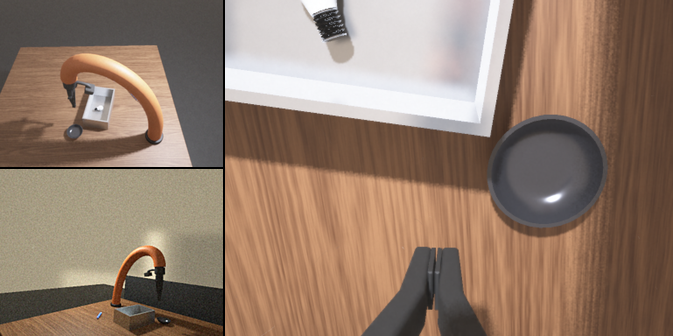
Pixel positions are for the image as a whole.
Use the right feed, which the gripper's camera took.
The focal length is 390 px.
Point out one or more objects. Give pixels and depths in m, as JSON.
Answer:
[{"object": "bulb", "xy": [325, 18], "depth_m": 0.240}, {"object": "bowl", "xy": [547, 170], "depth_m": 0.286}]

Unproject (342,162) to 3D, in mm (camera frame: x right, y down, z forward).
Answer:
(-79, -4, 292)

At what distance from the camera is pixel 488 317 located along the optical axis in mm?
332

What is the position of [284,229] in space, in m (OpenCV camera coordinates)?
(-0.131, 0.049, 0.311)

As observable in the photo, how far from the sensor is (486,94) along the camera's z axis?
0.653 feet

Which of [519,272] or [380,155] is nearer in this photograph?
[380,155]

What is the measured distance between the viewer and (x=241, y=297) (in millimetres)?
332

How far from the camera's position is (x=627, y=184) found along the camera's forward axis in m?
0.292

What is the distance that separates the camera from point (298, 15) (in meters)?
0.258

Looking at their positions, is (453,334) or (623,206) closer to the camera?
(453,334)

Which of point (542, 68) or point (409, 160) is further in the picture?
point (409, 160)

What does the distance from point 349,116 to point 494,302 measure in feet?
0.676

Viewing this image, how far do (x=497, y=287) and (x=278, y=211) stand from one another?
0.609ft

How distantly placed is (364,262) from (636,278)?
22.1 cm

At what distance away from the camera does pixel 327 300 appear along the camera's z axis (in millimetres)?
331

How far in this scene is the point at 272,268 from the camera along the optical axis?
32.2 cm

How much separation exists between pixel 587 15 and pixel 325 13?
0.549ft

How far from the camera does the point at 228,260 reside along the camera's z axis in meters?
0.321
